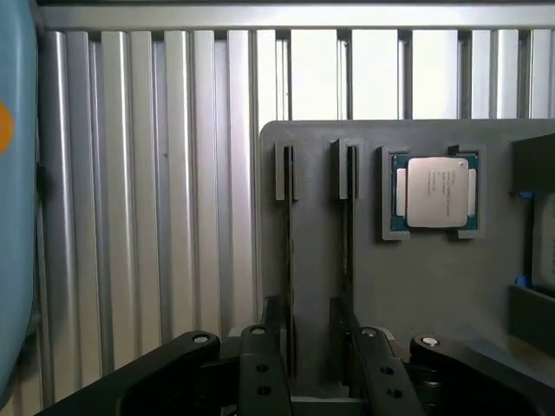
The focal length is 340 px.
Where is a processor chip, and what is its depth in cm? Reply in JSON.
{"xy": [436, 179], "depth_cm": 20.3}
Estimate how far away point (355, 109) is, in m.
0.22
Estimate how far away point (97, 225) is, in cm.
22.4
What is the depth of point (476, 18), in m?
0.22
